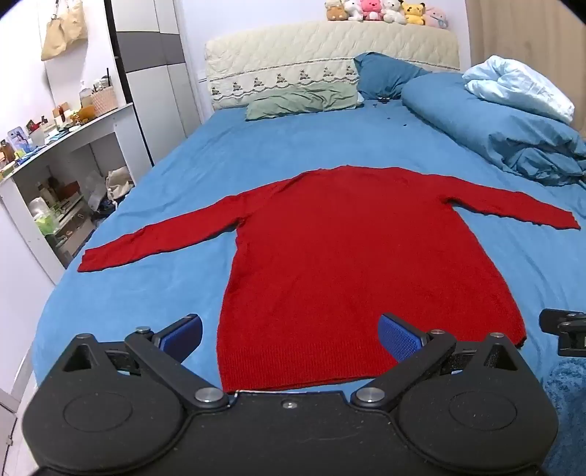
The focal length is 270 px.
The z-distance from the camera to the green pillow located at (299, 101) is 127.2 cm.
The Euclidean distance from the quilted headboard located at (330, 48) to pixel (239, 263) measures 165.5 cm.
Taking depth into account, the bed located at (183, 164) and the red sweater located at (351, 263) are 76.9 cm apart.
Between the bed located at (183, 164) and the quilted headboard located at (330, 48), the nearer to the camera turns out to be the bed.
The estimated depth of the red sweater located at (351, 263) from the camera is 41.9 cm.
